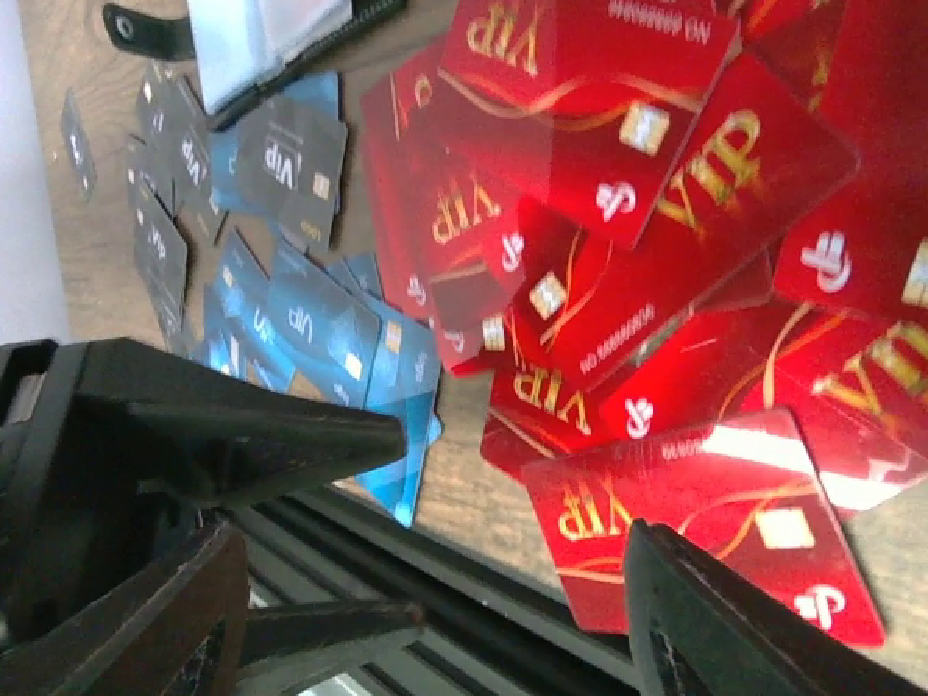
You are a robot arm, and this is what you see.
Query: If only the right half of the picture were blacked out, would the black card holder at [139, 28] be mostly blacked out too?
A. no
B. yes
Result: A
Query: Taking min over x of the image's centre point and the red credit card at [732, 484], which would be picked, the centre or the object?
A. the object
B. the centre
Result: B
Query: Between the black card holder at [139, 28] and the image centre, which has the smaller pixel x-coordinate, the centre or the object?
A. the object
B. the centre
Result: A
